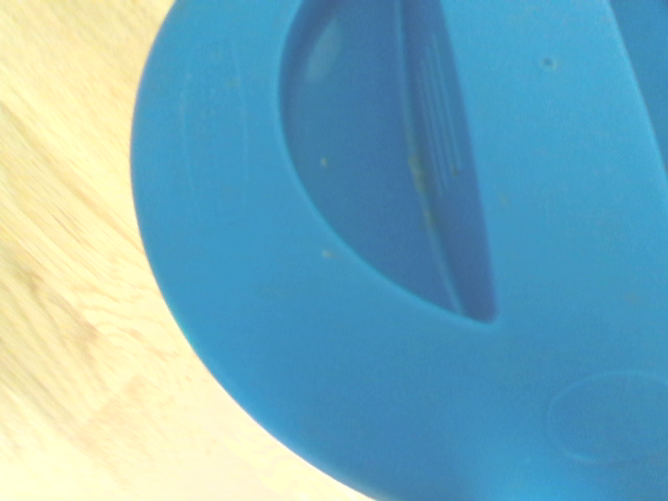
| lens-to-point at (x=49, y=245) distance | 34.6 centimeters |
| camera range to the point at (x=133, y=240) | 35.2 centimeters |
| the point at (x=133, y=328) depth | 35.5 centimeters |
| the point at (x=16, y=248) z-depth | 34.3 centimeters |
| the point at (x=25, y=67) distance to camera | 33.8 centimeters |
